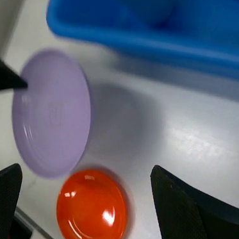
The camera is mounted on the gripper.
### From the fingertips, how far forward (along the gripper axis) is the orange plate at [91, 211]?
11.0 centimeters

